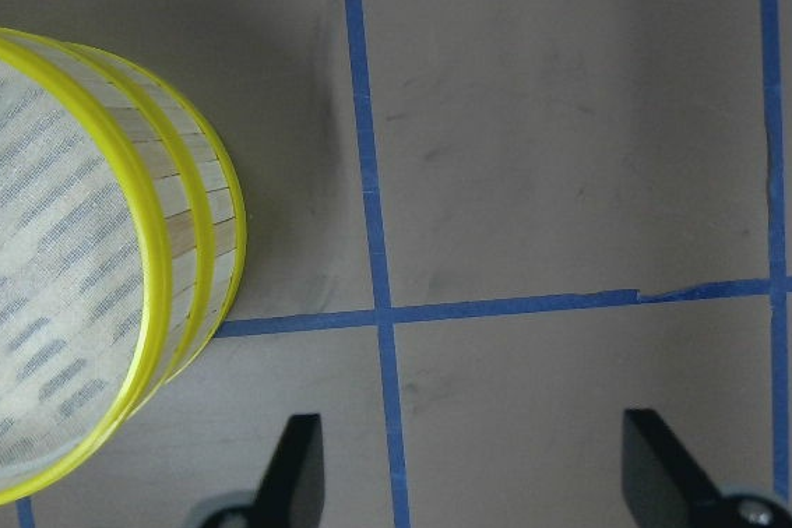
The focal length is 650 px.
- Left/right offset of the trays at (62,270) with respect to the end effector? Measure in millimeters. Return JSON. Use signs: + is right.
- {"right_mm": -180}
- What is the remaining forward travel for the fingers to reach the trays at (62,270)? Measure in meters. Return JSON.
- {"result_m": 0.144}
